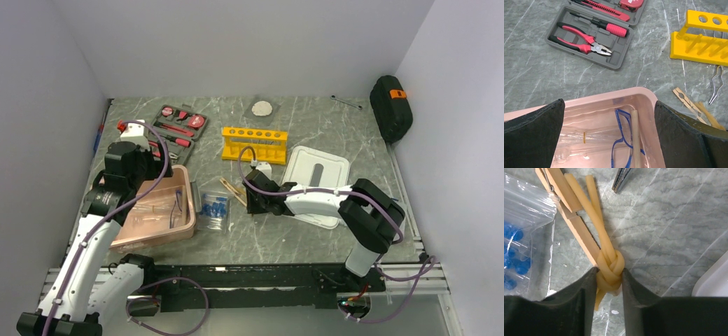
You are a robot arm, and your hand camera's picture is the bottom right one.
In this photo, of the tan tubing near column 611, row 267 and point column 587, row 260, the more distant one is point column 587, row 260.
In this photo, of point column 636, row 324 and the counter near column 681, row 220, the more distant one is the counter near column 681, row 220.
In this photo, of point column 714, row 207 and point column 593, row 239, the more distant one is point column 593, row 239.
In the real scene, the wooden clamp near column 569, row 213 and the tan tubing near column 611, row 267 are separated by 0.062 m, point to point.
